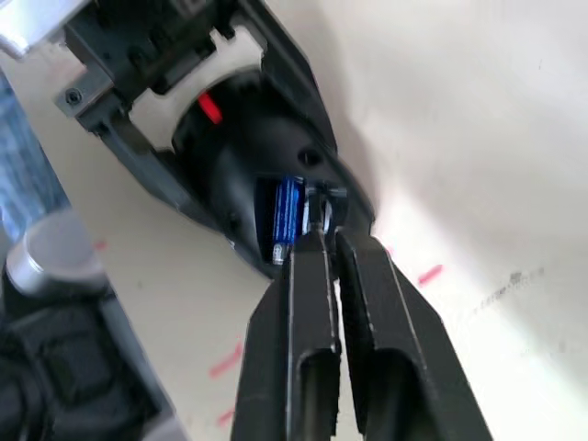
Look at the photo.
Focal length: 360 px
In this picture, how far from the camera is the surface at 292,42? 15.1 cm
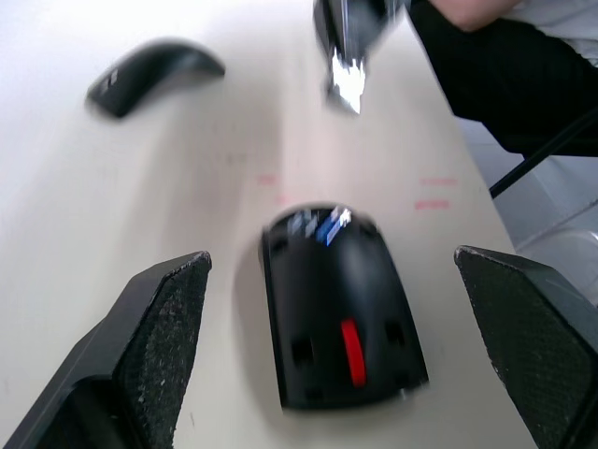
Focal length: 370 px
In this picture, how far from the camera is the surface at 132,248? 20.1 cm
